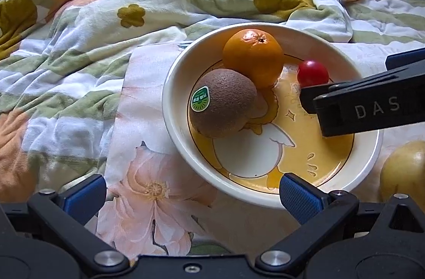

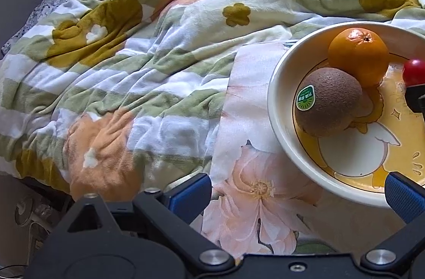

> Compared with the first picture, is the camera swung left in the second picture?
yes
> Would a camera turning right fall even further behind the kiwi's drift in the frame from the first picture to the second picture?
no
